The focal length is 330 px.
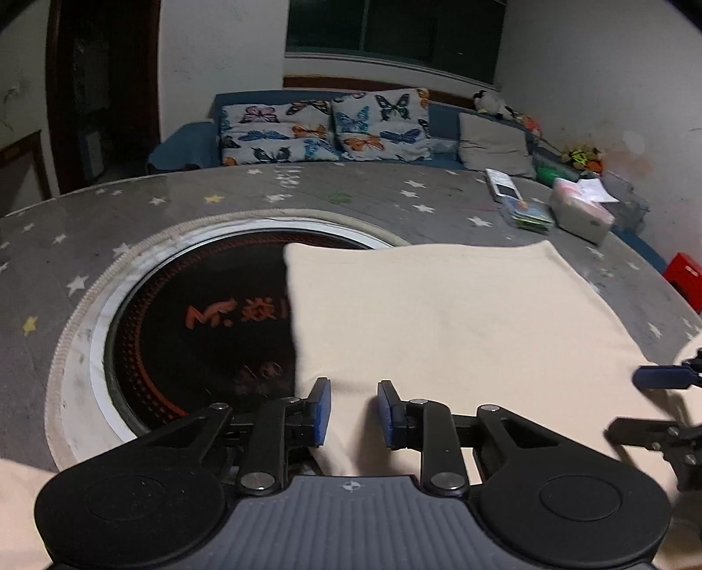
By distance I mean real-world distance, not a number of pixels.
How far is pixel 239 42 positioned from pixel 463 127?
1.552 m

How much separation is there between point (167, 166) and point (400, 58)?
7.490ft

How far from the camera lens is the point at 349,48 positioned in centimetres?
205.5

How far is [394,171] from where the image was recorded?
488mm

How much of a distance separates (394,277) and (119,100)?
12.665 ft

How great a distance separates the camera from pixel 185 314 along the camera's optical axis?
0.689ft

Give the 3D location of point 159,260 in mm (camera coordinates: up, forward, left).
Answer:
(43, 254, 174)

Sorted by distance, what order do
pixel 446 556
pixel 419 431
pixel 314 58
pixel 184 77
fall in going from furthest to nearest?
pixel 314 58 > pixel 184 77 > pixel 419 431 > pixel 446 556

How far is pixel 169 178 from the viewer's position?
1.322 feet

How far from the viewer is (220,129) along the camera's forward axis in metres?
1.468

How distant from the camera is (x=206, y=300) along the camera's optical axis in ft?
0.732

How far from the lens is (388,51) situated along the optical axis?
6.985 ft

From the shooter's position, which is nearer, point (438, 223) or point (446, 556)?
point (446, 556)

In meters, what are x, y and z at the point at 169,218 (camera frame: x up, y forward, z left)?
(0.099, 0.310, 0.203)

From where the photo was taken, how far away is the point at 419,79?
214.1 cm

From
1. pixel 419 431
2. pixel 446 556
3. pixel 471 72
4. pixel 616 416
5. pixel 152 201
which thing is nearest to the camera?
pixel 446 556

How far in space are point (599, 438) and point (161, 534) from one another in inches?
8.74

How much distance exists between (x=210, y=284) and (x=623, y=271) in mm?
514

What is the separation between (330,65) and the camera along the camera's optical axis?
1.906m

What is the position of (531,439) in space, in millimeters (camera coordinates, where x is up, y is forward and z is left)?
(-36, 76, -49)

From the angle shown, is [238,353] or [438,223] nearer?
[238,353]

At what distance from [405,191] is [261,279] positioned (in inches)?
10.22
